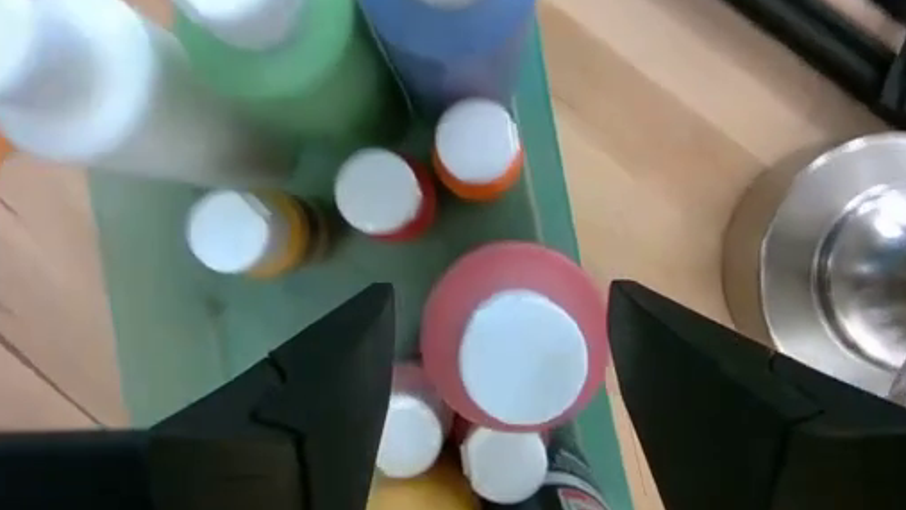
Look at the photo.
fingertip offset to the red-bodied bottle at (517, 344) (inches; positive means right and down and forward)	(+0.1, +0.6, +0.4)
